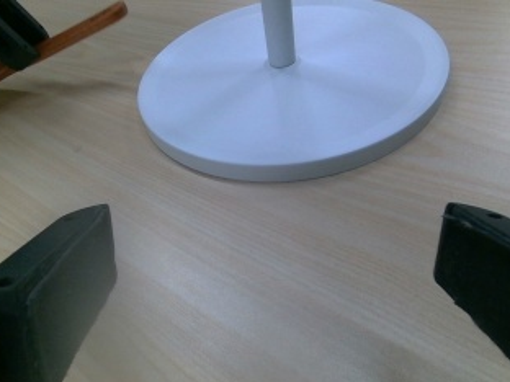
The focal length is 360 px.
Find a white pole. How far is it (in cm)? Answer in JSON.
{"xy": [278, 20], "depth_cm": 21.9}
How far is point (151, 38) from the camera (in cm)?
33.7
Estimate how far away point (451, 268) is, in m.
0.087
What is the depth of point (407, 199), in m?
0.167
